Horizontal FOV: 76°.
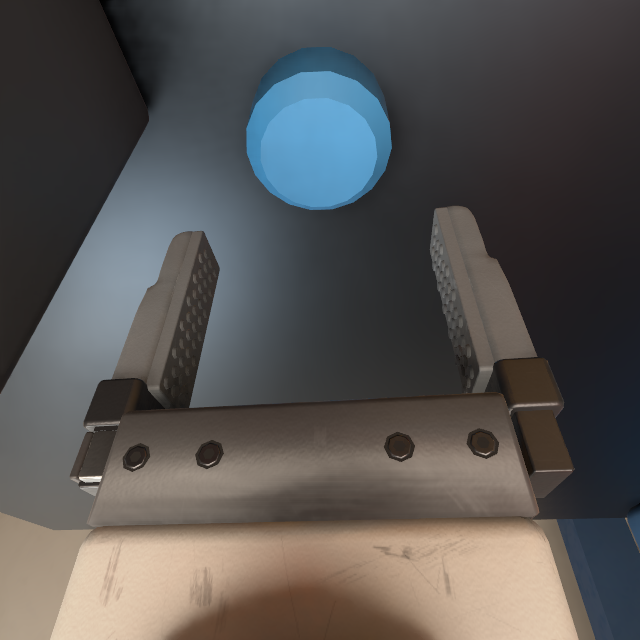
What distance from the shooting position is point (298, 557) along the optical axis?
0.057 m

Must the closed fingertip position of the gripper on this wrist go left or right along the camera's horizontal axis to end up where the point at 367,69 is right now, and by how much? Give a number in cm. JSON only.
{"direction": "right", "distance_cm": 1.8}

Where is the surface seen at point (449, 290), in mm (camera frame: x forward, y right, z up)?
(105, 33, 8)

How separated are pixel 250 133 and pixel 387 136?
0.167 ft

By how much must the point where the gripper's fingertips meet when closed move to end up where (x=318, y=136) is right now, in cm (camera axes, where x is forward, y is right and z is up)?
(1.9, 0.0, 4.1)

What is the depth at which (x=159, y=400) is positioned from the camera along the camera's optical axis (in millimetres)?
95

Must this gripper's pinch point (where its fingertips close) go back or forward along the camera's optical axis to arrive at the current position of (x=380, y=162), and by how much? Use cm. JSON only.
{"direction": "forward", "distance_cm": 2.9}

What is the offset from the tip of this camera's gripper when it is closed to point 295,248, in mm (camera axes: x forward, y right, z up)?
(98, -13, 14)

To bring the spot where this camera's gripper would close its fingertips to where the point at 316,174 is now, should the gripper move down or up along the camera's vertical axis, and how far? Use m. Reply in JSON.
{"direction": "up", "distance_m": 0.032}

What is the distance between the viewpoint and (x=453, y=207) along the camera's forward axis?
0.116m

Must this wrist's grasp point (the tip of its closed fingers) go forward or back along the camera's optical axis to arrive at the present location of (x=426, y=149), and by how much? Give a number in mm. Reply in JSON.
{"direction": "forward", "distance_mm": 52}

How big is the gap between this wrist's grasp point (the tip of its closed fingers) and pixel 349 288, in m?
0.125

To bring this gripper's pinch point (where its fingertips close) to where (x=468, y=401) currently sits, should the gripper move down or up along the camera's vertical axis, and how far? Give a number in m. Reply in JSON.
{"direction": "down", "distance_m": 0.039}

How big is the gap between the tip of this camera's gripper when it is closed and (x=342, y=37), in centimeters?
7.9

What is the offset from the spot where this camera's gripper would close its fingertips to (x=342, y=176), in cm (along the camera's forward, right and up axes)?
(3.1, 0.9, 3.1)

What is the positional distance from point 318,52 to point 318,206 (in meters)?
0.054

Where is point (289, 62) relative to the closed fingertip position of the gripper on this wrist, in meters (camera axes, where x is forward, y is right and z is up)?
(0.017, -0.011, 0.067)

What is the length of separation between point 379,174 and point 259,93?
54 mm

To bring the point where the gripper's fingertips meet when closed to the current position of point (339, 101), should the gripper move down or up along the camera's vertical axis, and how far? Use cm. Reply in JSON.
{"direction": "up", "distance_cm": 4.8}

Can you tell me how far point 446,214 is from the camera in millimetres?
115
